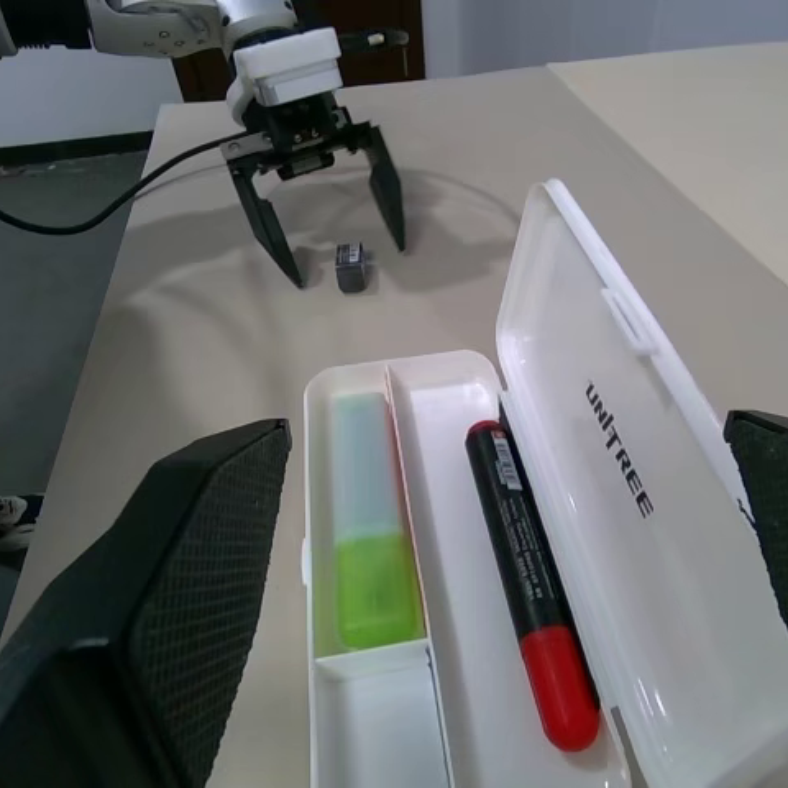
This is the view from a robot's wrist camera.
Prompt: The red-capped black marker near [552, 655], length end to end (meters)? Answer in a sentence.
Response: It's about 0.122 metres long.

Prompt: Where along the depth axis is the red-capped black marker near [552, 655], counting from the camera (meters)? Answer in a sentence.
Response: The depth is 0.197 metres.

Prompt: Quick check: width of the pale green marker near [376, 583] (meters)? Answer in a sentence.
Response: I'd say 0.026 metres.

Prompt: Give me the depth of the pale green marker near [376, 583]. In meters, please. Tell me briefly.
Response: Somewhere near 0.217 metres.

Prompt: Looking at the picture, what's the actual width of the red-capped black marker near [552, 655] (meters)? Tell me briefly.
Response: Just about 0.018 metres.

